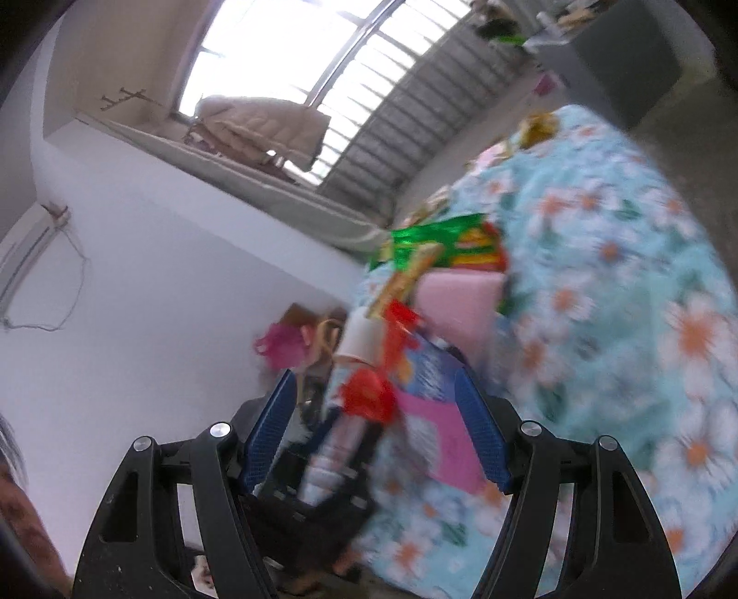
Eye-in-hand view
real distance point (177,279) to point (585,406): 141 cm.
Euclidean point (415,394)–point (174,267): 128 cm.
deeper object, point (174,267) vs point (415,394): Point (174,267).
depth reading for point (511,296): 25 cm.
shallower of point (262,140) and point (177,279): Point (177,279).
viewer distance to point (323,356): 121 cm.
